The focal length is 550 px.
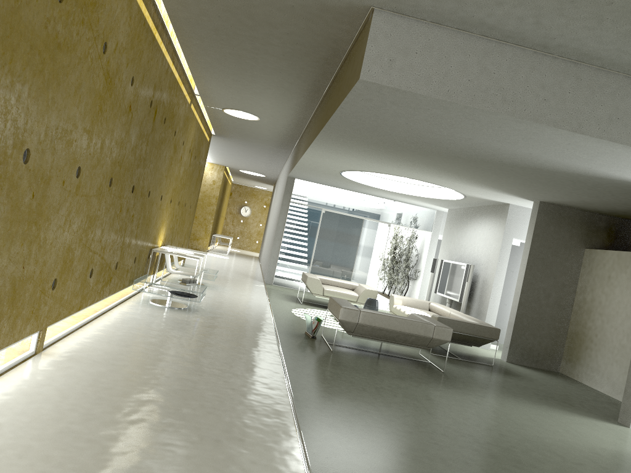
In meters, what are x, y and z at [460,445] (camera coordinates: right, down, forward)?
(1.12, 1.61, 4.20)

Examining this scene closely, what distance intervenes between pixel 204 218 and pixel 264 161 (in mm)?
4951

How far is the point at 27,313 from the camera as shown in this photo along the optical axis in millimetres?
3854

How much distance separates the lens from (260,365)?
5.35m

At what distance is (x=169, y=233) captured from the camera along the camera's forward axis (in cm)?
982

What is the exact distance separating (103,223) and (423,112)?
3.26 metres

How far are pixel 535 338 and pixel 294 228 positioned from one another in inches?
253

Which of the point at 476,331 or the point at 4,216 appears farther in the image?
the point at 476,331

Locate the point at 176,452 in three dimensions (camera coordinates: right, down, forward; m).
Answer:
(-0.77, 1.20, 3.03)

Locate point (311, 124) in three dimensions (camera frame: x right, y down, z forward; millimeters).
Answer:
(-66, -1842, 9001)

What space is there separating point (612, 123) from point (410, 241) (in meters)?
9.88

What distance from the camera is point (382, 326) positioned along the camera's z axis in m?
6.81

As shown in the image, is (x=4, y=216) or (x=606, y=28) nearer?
(x=4, y=216)

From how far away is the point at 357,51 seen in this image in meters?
5.03

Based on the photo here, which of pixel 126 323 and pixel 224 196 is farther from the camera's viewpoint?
pixel 224 196

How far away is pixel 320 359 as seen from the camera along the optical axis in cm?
616

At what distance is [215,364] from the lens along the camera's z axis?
199 inches

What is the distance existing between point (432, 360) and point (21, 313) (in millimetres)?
5491

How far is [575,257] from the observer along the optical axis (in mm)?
9069

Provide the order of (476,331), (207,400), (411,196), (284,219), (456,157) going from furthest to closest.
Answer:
(284,219), (411,196), (476,331), (456,157), (207,400)

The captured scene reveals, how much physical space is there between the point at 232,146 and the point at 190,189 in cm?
350

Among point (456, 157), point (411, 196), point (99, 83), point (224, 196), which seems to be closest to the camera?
point (99, 83)

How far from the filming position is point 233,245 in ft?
92.9
